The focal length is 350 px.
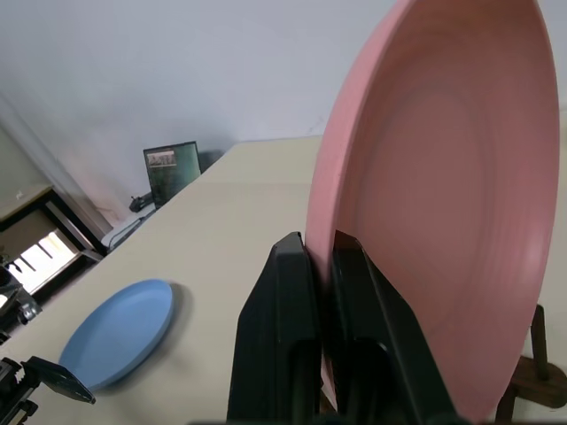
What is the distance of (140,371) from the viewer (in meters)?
0.447

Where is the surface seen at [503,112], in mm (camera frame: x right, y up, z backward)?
(108, 48, -166)

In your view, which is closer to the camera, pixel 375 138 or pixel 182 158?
pixel 375 138

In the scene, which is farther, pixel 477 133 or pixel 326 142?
pixel 477 133

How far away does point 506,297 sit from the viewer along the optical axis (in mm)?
184

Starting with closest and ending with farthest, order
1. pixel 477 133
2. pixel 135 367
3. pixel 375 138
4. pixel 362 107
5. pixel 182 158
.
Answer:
pixel 362 107
pixel 375 138
pixel 477 133
pixel 135 367
pixel 182 158

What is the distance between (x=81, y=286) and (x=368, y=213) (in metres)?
0.748

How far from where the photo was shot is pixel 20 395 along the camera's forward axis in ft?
0.924

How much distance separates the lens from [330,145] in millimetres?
80

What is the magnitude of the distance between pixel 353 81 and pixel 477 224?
0.137 meters

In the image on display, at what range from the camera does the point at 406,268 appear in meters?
0.147

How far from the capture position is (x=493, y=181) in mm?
182

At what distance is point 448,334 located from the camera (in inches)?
6.69

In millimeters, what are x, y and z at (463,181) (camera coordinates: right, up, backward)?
(89, 15, -167)

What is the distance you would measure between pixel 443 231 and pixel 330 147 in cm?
10.9

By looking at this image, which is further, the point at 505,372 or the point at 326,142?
the point at 505,372

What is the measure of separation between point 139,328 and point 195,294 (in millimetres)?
93

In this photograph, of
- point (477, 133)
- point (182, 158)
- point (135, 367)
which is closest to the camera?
point (477, 133)

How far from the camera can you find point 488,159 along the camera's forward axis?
0.176 metres

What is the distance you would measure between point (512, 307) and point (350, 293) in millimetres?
162

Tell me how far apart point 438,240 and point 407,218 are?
3.4 cm

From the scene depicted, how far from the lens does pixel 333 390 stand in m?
0.081

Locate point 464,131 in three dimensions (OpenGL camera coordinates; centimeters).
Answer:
(8.5, 3.7, -16.0)
